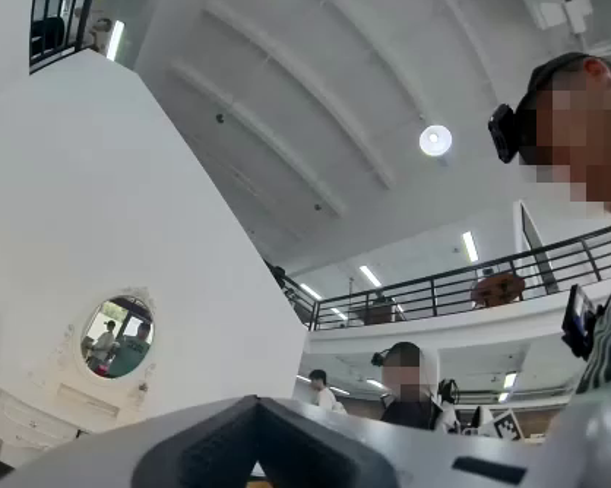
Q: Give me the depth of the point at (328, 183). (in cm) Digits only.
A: 576.8
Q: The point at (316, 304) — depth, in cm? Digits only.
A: 522.9
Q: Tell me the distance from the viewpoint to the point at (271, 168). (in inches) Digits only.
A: 215.9
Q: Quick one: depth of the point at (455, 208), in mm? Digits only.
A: 4847
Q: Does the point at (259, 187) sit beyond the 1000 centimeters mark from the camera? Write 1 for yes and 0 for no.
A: 0
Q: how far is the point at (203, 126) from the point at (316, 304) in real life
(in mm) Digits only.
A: 5014
